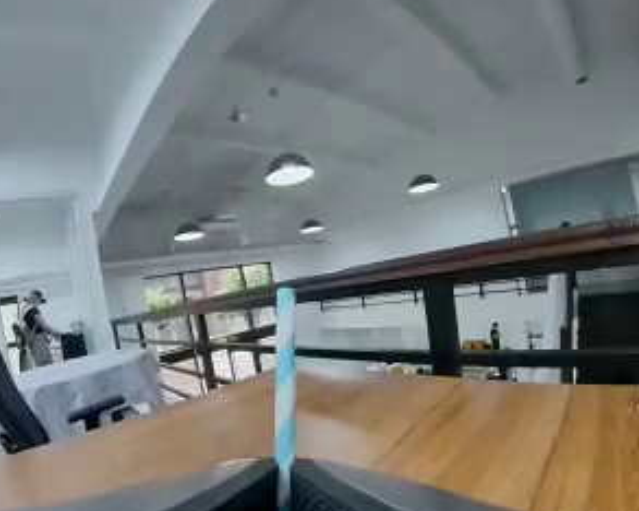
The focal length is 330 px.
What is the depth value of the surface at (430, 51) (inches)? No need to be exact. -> 164 in
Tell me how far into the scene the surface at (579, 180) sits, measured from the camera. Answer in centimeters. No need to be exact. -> 536 cm
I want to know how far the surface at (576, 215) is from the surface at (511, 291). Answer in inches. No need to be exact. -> 76 in
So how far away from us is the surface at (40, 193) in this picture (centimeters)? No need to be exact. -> 276 cm
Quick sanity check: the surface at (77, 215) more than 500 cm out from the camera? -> No
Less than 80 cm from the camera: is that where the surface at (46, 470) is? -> Yes
